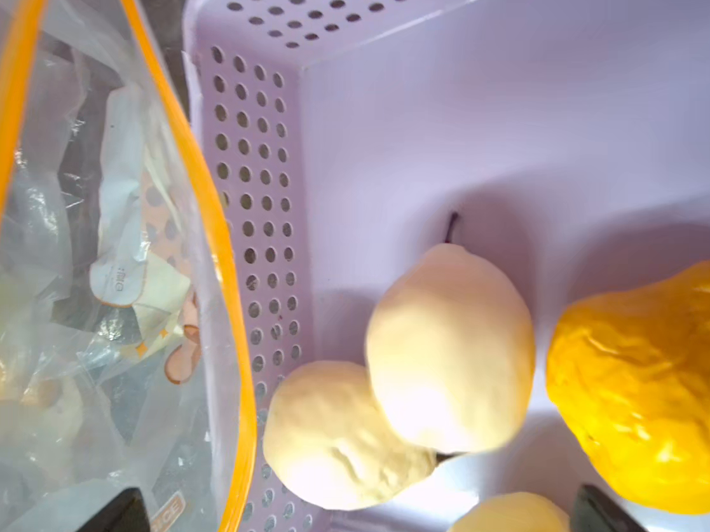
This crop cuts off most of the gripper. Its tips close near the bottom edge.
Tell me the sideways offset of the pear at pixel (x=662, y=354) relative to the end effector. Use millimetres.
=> 107 right
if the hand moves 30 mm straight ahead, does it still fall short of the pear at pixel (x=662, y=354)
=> Yes.
